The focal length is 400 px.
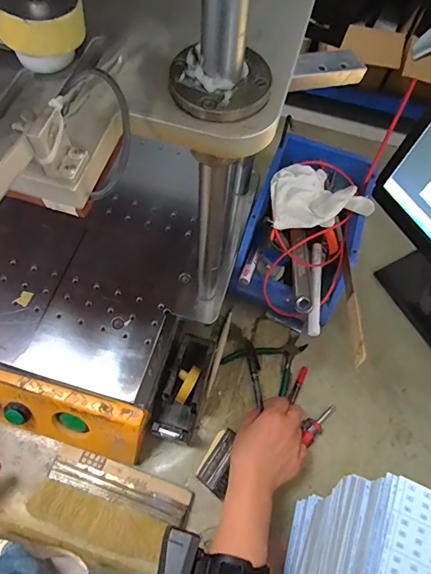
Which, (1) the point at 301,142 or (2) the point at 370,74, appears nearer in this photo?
(1) the point at 301,142

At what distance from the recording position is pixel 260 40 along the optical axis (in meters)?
0.26

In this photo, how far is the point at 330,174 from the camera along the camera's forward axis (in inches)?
23.80

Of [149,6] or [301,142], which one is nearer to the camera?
[149,6]

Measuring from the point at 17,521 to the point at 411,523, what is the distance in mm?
444

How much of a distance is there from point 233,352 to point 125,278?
0.19 m

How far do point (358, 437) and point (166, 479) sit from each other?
0.27 metres

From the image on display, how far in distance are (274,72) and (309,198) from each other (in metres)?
0.33

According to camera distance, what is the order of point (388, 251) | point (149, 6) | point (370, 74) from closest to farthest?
point (149, 6) < point (388, 251) < point (370, 74)

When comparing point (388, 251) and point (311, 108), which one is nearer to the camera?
point (388, 251)

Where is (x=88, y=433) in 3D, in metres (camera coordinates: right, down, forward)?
(-0.158, 0.183, 0.497)

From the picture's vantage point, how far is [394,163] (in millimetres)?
576

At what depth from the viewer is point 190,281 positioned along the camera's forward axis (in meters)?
0.55

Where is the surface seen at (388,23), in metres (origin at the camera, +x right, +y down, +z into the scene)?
(0.664, -1.015, 1.532)

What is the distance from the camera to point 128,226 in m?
0.57

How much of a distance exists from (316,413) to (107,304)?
1.060ft

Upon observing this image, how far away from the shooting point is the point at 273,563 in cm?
48.5

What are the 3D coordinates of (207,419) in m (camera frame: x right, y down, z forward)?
(-0.012, 0.182, 0.548)

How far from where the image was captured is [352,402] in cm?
56.8

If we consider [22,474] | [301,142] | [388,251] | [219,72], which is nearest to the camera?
[219,72]

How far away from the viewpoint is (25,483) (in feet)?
1.65

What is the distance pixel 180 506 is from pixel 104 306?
0.872 ft

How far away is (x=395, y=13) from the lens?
4.933ft
